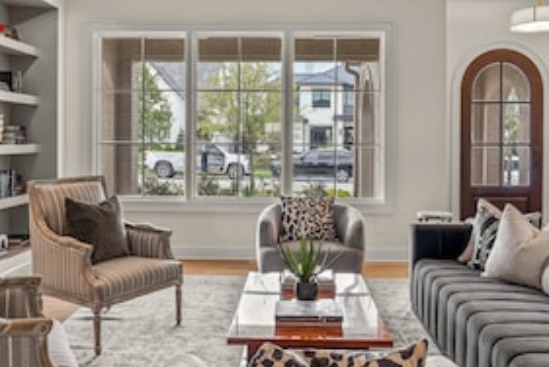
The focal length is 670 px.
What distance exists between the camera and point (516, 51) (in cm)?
791

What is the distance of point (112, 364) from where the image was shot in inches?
139

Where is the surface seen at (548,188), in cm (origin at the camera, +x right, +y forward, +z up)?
(325, 795, -5)

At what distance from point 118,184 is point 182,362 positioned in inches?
201

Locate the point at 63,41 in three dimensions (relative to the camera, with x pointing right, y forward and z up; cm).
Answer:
(-200, 631, 135)

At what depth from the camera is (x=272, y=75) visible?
6.41 m

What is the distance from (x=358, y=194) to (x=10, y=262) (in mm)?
3155

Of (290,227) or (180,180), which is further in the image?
(180,180)

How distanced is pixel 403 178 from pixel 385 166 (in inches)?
7.9

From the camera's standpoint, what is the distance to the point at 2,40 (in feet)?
17.4

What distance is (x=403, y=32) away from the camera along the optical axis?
622 centimetres

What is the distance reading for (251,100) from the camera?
6.43 meters

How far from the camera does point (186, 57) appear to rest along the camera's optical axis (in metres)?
6.40

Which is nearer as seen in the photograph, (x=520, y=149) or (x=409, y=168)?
(x=409, y=168)

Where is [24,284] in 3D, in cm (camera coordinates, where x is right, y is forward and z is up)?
(-103, 278, -41)

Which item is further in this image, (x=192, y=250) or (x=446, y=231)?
(x=192, y=250)

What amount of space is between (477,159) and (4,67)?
5289mm

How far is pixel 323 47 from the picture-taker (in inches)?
251

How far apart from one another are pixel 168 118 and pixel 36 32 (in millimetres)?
1456

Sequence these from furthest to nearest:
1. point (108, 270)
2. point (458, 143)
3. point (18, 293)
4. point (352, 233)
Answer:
point (458, 143), point (352, 233), point (108, 270), point (18, 293)

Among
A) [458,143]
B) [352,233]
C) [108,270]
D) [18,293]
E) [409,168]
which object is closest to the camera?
[18,293]

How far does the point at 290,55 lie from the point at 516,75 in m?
3.20

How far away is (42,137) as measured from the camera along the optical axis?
623 centimetres
